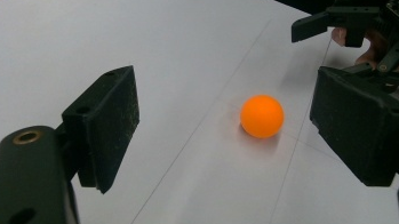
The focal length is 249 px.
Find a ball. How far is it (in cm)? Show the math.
Position in the image: (262, 117)
Endpoints: (256, 138), (267, 95)
Apparent size = sqrt((267 - 256)**2 + (138 - 95)**2) = 44 px
Actual size ~ 4.1 cm
Depth = focal length * actual size / apparent size = 249 * 4.1 / 44 = 23.2 cm
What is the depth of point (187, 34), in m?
0.326
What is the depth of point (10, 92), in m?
0.229
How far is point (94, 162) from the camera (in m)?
0.077
